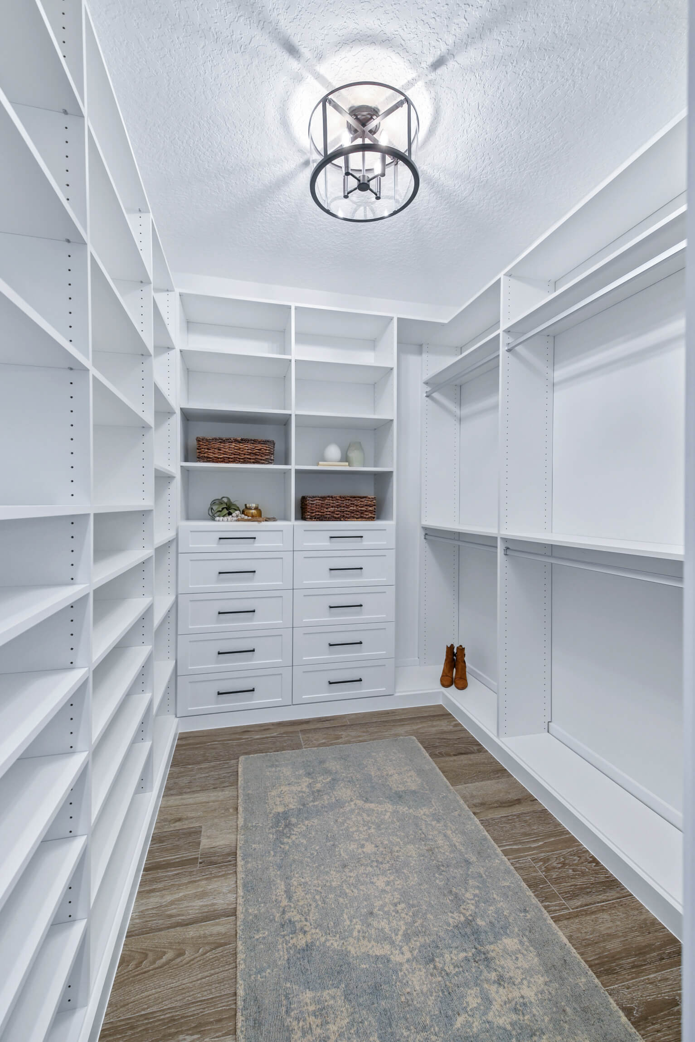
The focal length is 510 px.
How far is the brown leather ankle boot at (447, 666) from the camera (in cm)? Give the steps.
Edges: (450, 644), (446, 688)
True size ≈ 26.3 cm
Size in pixels = sqrt((450 - 446)^2 + (688 - 644)^2) = 44 px
Distance = focal length * true size / size in pixels = 510 * 26.3 / 44 = 304.8 cm
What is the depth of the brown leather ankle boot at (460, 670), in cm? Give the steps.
Edges: (460, 645), (460, 690)
True size ≈ 26.6 cm
Size in pixels = 690 - 645 = 45 px
Distance = focal length * true size / size in pixels = 510 * 26.6 / 45 = 301.5 cm
